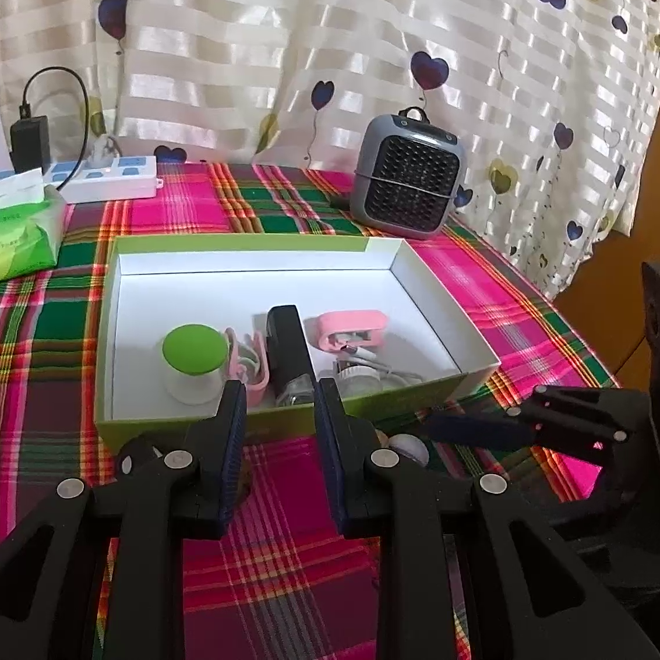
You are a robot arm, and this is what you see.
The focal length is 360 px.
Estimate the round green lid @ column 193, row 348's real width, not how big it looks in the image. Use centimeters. 3.4 centimeters
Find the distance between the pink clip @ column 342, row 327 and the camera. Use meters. 0.226 meters
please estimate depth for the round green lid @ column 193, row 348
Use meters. 0.179 meters
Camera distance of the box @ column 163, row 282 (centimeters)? 25.7 centimeters
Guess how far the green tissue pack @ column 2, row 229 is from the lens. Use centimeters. 22.0 centimeters
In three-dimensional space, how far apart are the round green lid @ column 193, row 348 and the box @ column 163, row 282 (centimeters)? 9.6 centimeters
